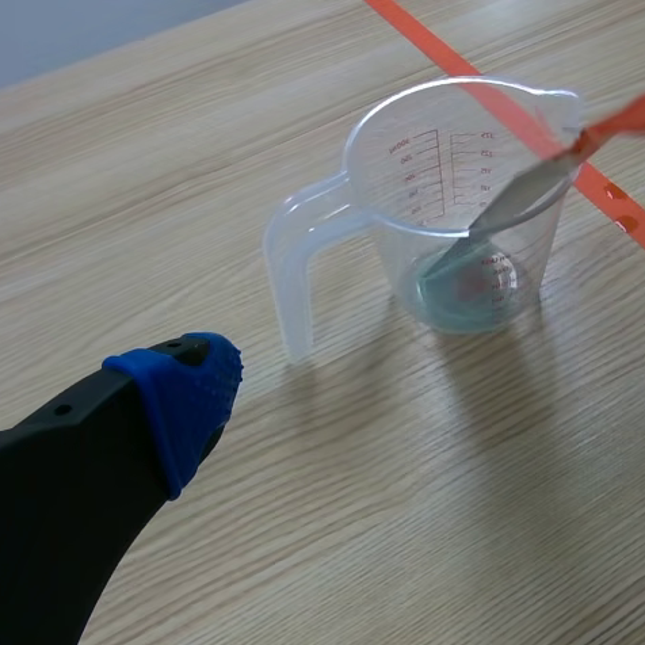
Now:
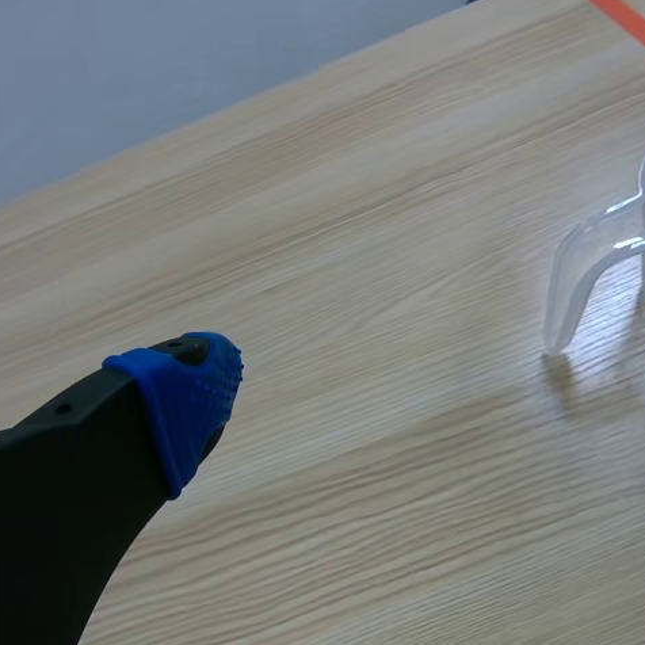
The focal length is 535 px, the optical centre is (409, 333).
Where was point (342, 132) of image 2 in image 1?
[93, 130]
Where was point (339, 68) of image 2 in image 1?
[99, 62]
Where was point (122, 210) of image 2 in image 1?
out of view
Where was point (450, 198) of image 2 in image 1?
[205, 199]
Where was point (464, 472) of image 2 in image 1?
[186, 510]
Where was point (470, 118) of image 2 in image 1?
[236, 115]
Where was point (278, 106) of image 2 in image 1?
[22, 102]
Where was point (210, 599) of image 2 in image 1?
out of view
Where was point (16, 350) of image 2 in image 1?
out of view
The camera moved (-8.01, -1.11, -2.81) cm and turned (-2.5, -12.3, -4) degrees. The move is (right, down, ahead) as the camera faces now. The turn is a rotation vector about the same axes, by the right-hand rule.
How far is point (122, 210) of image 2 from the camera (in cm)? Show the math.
Same point in image 1: out of view, so can't triangulate
Estimated depth: about 48.8 cm
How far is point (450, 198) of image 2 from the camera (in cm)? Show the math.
Same point in image 1: (205, 199)
Lens distortion: small
Without the rotation = (205, 199) rotated by (2.5, 12.3, 4) degrees = (337, 172)
Disparity in x = 337 - 450 = -113 px
Pixels from centre = 337 - 409 = -72 px
Depth = (focal length * move right - pixels from centre * move ahead) / disparity = (535 * (-8.01) - (-72) * (-2.81)) / (-113) = (-4285.35 - 202.32) / (-113) = -4487.67 / (-113) = 39.7 cm
